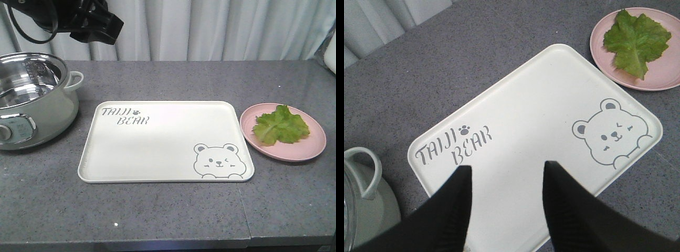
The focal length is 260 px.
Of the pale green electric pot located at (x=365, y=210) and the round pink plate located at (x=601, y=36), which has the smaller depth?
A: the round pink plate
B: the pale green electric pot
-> B
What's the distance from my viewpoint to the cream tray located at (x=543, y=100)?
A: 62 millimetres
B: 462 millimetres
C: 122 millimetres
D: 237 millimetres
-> B
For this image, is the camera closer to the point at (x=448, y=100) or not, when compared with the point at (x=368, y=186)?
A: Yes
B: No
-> B
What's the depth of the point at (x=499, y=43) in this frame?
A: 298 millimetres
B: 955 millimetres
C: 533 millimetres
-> C
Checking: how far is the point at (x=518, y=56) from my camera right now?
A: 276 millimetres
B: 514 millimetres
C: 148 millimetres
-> B
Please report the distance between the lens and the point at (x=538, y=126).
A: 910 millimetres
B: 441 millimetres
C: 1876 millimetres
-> B
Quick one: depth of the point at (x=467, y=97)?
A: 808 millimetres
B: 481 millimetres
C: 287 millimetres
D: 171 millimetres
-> B
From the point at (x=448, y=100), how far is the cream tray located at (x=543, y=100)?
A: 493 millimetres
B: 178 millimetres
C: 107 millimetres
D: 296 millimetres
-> B
